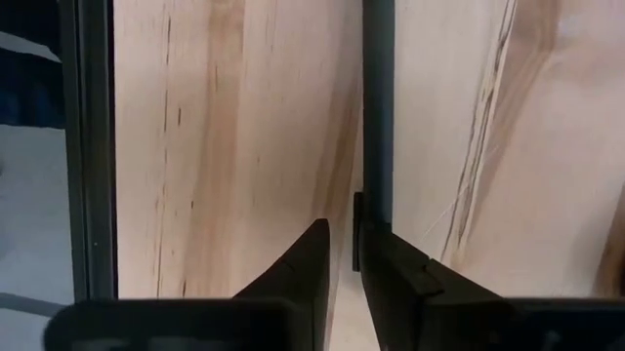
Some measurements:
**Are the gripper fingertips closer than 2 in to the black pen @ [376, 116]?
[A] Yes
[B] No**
[A] Yes

